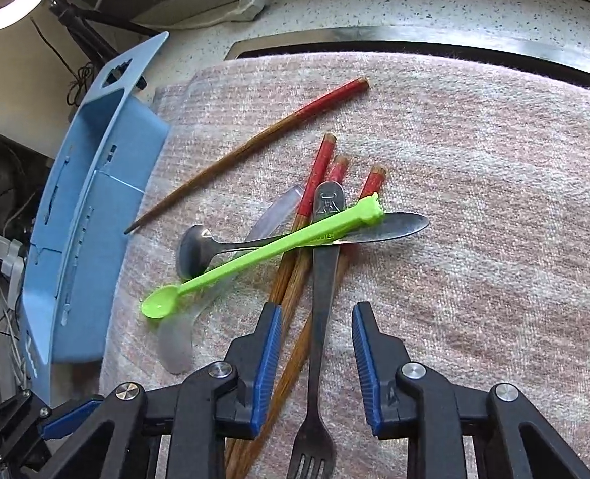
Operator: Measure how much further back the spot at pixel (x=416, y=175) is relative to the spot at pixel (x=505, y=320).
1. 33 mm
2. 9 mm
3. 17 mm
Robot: 1
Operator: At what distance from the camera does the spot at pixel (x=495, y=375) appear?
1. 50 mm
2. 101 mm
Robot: 2
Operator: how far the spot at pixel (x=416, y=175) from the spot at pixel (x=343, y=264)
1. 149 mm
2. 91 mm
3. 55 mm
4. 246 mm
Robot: 3
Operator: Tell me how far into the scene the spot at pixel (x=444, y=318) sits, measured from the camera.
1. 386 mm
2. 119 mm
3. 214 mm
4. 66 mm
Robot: 2
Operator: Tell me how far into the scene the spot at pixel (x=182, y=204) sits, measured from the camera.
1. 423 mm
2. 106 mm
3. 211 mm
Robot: 3
